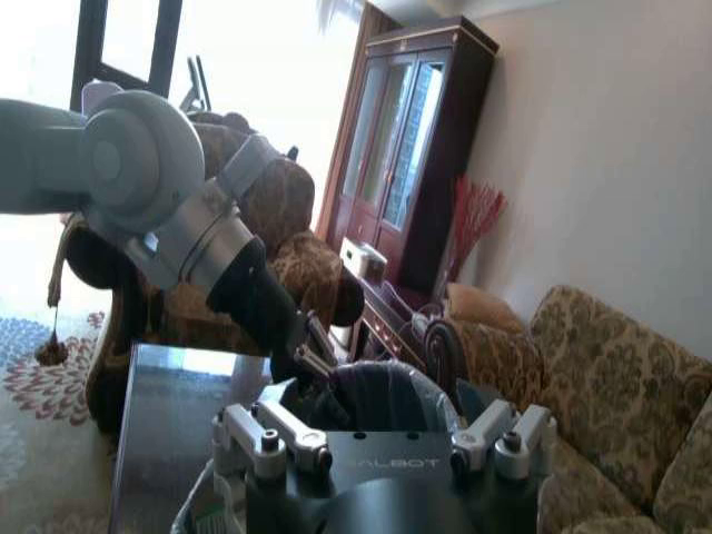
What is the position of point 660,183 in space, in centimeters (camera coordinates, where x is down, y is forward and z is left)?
(-34.0, 186.3, -155.9)

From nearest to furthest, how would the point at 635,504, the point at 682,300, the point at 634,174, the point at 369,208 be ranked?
the point at 635,504, the point at 682,300, the point at 634,174, the point at 369,208

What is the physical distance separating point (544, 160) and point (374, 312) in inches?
54.47

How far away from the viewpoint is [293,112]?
4.035 m

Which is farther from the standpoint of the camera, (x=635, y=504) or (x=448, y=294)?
(x=448, y=294)

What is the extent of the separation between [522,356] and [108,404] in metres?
1.892

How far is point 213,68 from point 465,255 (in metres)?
2.854

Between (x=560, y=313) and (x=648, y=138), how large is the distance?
0.858 m

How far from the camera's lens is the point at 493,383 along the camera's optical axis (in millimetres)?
1706

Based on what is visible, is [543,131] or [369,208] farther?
[369,208]

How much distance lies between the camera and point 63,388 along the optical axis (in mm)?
1569

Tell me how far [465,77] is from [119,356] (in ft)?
8.715

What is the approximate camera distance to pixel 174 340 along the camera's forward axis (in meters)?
1.433

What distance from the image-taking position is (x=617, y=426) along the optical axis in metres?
1.573

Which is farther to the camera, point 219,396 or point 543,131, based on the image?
point 543,131

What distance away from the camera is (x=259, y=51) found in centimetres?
378.5

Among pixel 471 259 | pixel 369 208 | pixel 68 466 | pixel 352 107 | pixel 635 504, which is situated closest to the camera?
pixel 68 466

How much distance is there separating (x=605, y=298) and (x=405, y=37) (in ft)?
7.758

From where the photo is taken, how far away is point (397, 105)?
132.99 inches

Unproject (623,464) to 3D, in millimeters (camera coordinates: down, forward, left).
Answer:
(617, 1520, -1120)

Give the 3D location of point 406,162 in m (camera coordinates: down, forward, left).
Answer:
(-0.702, 3.144, -0.410)

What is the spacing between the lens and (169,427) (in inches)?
33.19

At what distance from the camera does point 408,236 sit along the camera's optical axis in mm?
2958
